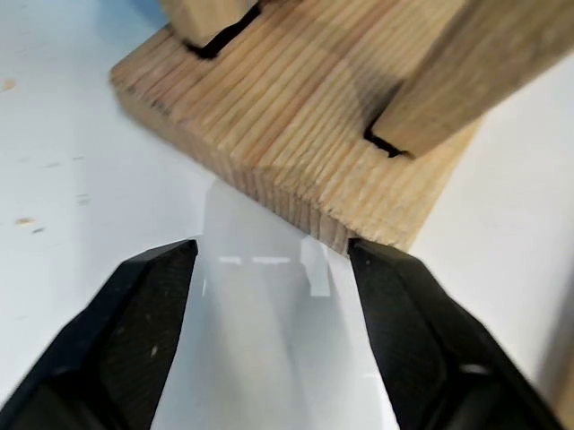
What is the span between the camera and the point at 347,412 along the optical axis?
93mm

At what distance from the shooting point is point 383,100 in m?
0.11

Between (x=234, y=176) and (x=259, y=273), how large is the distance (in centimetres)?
4.3

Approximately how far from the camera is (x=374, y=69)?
4.55 inches

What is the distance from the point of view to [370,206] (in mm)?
99

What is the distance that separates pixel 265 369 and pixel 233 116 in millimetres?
98

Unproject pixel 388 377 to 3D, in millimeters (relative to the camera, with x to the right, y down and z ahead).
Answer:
(29, 40, 74)

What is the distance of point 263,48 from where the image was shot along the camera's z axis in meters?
0.12

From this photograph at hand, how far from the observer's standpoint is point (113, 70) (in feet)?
0.38

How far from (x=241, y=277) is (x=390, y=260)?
0.199 feet

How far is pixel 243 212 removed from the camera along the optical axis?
122 millimetres

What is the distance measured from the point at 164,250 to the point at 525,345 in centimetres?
13.2

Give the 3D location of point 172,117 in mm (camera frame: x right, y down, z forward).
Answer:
(-43, -45, 109)

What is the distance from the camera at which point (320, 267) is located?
113 millimetres

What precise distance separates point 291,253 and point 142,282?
0.06 m

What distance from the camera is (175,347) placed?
0.08m

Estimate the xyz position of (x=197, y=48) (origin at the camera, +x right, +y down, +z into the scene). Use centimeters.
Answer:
(-3.6, -7.8, 11.8)
